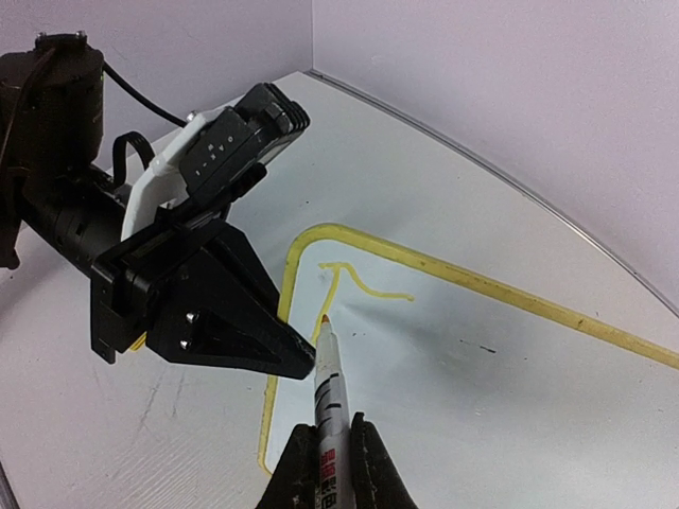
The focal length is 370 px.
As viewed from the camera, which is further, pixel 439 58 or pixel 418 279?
pixel 439 58

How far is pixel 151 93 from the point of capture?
1.629 ft

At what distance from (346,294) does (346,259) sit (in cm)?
1.7

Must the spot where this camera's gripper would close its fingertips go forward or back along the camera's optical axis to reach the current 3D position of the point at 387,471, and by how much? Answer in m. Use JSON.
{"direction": "back", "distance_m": 0.028}

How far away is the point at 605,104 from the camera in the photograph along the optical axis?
0.336 meters

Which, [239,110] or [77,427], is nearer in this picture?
[239,110]

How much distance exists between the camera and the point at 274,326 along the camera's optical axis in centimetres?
17.2

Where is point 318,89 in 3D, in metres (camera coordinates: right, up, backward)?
(-0.024, 0.301, -0.618)

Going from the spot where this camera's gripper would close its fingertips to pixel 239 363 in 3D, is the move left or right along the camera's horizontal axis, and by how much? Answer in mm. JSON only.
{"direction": "left", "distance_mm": 51}

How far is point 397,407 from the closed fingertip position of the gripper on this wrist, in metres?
0.090

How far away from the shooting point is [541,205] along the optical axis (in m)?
0.464

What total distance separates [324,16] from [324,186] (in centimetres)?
39.4

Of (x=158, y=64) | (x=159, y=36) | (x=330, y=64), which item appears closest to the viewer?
(x=159, y=36)

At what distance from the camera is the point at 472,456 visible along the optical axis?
0.169m

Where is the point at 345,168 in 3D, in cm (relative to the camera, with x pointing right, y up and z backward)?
(1.8, 11.8, -48.7)

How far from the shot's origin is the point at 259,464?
26.9 centimetres

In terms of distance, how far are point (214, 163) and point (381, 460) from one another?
0.116m

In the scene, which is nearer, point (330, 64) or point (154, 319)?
point (154, 319)

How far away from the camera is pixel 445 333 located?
14.8 cm

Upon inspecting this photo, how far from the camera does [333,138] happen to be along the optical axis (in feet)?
1.726

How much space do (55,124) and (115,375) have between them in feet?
0.881

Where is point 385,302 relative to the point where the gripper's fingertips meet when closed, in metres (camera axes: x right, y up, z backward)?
(0.020, 0.031, -0.059)

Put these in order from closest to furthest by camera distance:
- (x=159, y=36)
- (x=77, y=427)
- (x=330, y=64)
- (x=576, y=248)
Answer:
(x=77, y=427), (x=576, y=248), (x=159, y=36), (x=330, y=64)

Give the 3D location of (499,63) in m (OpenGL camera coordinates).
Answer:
(0.230, 0.264, -0.420)

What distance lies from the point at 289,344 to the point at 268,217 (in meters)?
0.279

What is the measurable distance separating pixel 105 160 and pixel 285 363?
51.2cm

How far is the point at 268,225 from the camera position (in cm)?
42.5
